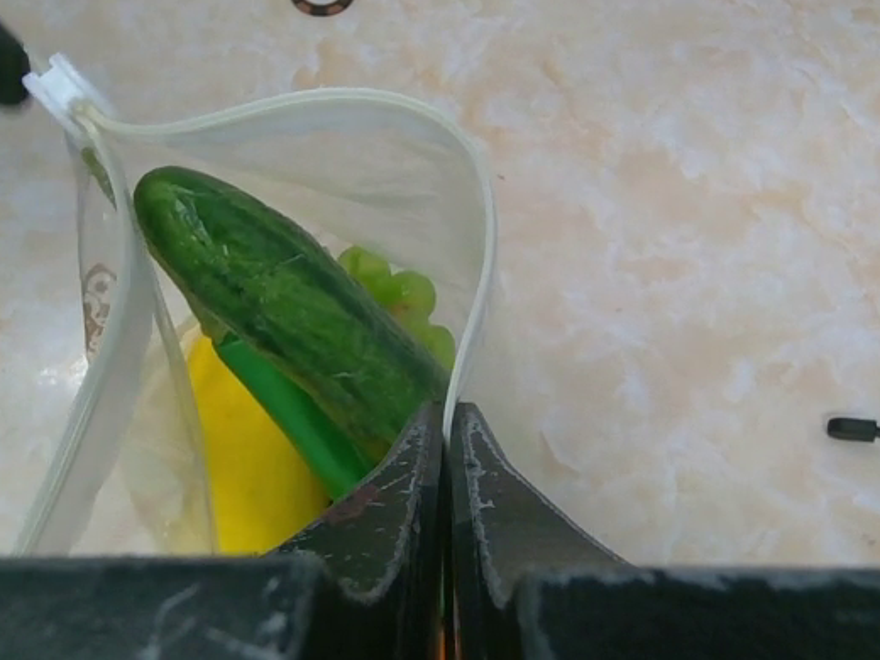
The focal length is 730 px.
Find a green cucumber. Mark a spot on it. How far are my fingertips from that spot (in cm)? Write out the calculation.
Where the fingertips would meet: at (449, 421), depth ≈ 14.9 cm
Green cucumber: at (271, 293), depth ≈ 14.2 cm
Ahead = object depth - fingertip depth = 14.2 - 14.9 = -0.7 cm
Right of the fingertips ≈ -3.4 cm
Down from the fingertips ≈ -2.6 cm
Distance = √(ahead² + right² + down²) = √((-0.7)² + (-3.4)² + (-2.6)²) = 4.3 cm
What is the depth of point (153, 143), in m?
0.138
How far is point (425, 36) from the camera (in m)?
0.443
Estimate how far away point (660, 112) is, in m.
0.436
